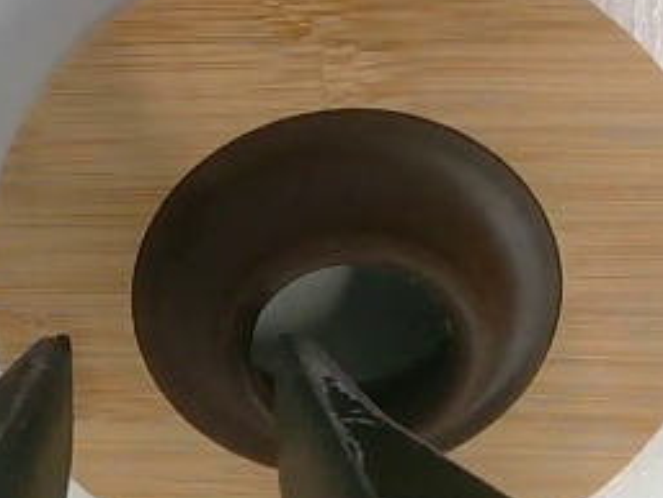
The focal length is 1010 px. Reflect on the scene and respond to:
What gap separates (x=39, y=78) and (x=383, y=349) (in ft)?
0.246

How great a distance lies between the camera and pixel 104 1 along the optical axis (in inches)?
5.98

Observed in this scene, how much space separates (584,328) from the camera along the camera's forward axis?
0.176 metres

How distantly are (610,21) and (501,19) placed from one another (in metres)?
0.016

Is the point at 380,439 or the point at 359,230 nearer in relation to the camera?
the point at 380,439

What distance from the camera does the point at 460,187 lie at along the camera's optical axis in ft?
0.509

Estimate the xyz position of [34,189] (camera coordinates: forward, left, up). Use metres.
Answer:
(0.158, 0.048, 0.010)

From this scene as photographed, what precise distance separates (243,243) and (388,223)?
0.072 ft

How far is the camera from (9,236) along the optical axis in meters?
0.161

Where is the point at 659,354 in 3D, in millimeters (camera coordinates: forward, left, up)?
(179, -54, -18)

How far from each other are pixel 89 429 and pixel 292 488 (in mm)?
64

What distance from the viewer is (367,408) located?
0.375 feet

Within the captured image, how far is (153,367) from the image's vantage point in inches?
6.65

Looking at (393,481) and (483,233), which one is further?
(483,233)

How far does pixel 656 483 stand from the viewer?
20.4 centimetres

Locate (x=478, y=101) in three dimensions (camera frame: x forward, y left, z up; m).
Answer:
(0.156, -0.021, 0.022)

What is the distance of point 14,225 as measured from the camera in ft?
0.525

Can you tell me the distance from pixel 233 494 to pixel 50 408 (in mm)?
75

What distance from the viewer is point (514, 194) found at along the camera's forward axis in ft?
0.523
